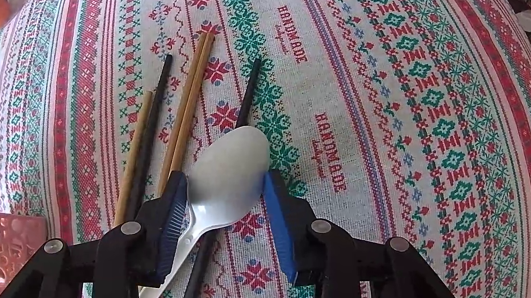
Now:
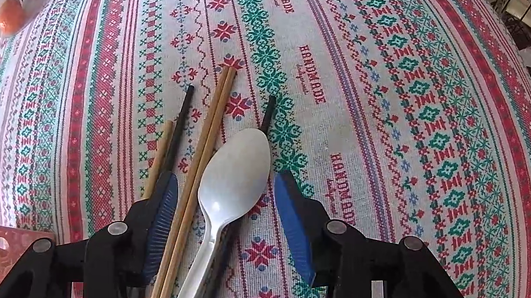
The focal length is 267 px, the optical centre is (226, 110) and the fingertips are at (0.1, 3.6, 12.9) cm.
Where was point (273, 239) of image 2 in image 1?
[258, 207]
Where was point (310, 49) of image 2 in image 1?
[289, 9]
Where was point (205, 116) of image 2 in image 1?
[184, 83]
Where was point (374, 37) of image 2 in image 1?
out of view
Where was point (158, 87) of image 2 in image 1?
[138, 59]
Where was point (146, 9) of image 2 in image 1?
out of view
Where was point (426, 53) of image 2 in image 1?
[412, 8]
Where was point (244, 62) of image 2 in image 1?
[221, 27]
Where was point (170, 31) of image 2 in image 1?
[148, 4]
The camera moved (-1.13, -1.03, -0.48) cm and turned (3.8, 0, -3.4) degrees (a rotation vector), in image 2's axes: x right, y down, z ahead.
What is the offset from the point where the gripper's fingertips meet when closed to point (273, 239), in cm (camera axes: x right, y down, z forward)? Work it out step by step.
Match in image 1: (258, 207)
Lens distortion: too large to triangulate
Depth ≈ 12.3 cm
Right of the camera ≈ 2.3 cm
Down from the camera ≈ 6.6 cm
Offset = (right, down, depth) − fingertips = (2.3, 6.6, 12.3) − (0.1, 3.6, 12.9) = (2.2, 3.0, -0.6) cm
Would the fingertips close on that exact spot? no
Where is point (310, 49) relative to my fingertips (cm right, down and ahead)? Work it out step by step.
Match in image 1: (289, 9)
Lens distortion: small
Corrected for the turn = (289, 9) rotated by (-3.8, 0, 3.4) degrees = (293, 33)
Parallax in x = 293 − 310 = -17 px
Pixels from centre = 293 − 226 = 67 px
Depth = (focal length × move right − pixels from centre × move ahead) ÷ parallax = (267 × (-1.13) − 67 × (-0.48)) ÷ (-17) = (-301.71 − (-32.16)) ÷ (-17) = -269.55 ÷ (-17) = 15.9 cm
Right of the camera ≈ 5.3 cm
Down from the camera ≈ -3.8 cm
Offset = (right, down, depth) − fingertips = (5.3, -3.8, 15.9) − (0.1, 3.6, 12.9) = (5.2, -7.4, 3.0) cm
Would the fingertips close on that exact spot? no
